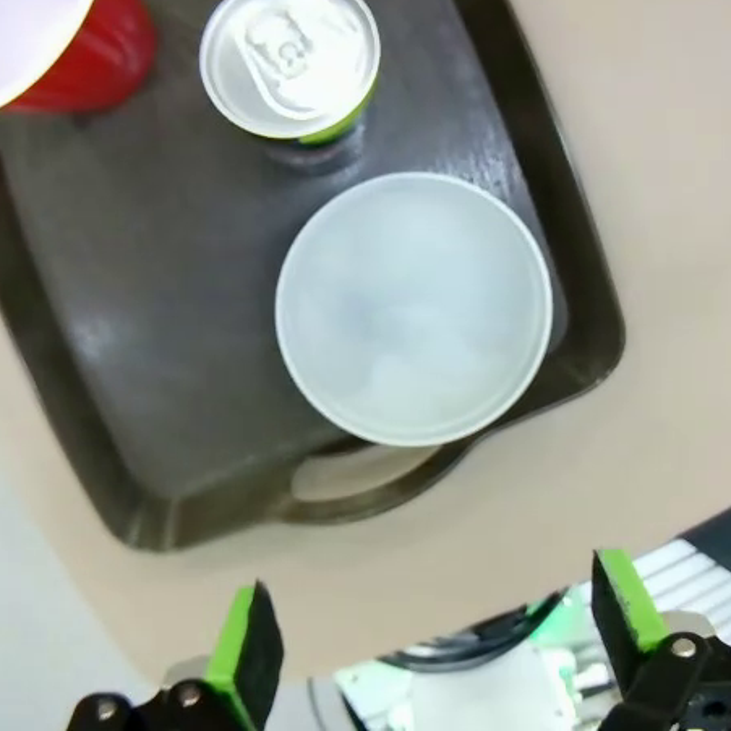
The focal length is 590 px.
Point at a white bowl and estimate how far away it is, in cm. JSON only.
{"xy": [415, 308], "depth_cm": 25.7}
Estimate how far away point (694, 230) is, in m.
0.310
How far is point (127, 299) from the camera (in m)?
0.270
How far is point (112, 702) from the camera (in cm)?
8.5
